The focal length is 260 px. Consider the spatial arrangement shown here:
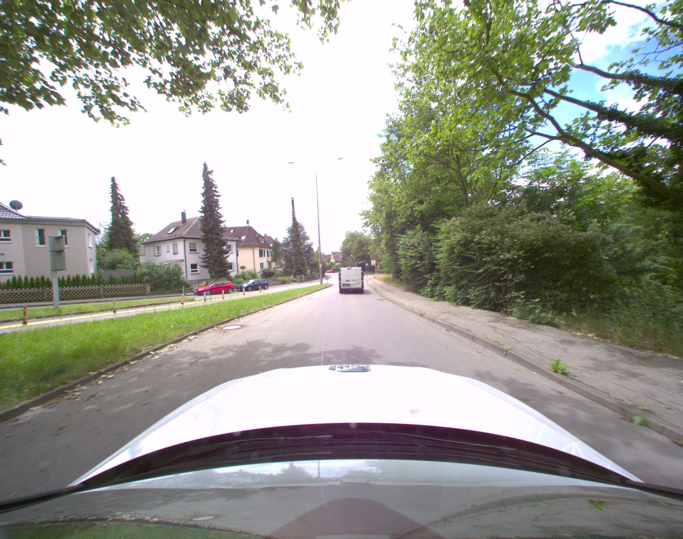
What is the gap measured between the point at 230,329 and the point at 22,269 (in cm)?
3134

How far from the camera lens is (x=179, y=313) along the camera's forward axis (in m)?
9.07

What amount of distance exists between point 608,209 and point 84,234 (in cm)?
4066

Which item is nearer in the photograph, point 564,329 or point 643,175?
point 564,329

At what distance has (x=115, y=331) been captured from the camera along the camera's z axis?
5516 mm

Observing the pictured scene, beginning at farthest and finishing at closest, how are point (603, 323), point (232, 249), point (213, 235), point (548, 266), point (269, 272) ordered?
point (269, 272) > point (232, 249) > point (213, 235) > point (548, 266) > point (603, 323)

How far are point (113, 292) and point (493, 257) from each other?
1248 inches

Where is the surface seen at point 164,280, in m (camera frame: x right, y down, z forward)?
(-19.74, 1.32, 27.79)

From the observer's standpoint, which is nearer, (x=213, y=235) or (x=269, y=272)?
(x=213, y=235)

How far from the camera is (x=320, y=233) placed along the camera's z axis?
29.3m

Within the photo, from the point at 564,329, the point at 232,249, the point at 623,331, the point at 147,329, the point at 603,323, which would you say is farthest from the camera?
the point at 232,249

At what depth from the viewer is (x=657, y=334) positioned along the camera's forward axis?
14.0ft

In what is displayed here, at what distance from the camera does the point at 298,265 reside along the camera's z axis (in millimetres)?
52557

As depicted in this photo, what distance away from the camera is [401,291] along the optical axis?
18.0 m

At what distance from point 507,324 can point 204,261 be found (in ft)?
121

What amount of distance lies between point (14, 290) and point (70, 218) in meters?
10.7

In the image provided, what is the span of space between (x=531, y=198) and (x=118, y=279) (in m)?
33.4

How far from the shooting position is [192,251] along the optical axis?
34690mm

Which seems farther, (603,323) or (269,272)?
(269,272)

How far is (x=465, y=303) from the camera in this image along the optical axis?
31.4 feet

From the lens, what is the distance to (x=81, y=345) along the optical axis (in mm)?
4824

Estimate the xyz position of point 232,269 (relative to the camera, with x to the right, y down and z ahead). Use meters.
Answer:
(-17.86, 0.29, 39.91)

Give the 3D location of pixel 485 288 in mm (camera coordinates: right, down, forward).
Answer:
(4884, 705, 8962)
